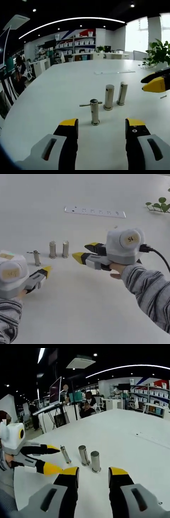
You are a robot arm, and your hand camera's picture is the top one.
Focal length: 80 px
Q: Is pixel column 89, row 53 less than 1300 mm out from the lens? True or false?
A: False.
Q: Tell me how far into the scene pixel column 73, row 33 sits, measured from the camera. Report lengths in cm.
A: 471.3 cm.
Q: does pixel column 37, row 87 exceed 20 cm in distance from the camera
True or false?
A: True.
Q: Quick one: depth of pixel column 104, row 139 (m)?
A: About 0.111 m.
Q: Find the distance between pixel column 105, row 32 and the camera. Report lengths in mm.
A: I'd estimate 4530 mm.
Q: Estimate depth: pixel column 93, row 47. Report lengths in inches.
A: Close to 188.8 in.
